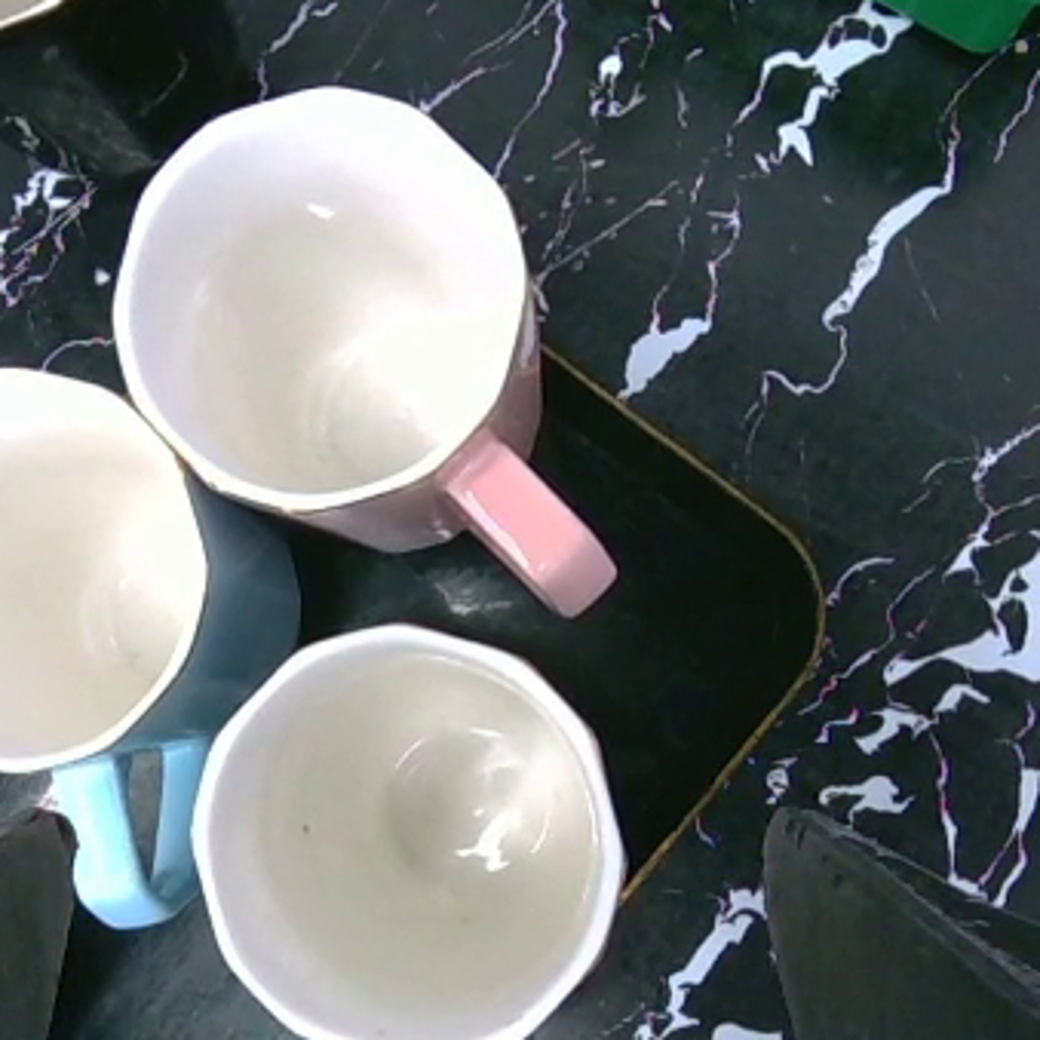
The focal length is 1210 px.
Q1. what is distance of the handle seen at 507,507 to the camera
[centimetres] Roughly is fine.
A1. 24 centimetres

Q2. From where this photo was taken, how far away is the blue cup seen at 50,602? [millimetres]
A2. 278 millimetres

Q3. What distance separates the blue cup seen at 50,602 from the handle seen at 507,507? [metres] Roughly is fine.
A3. 0.11 metres

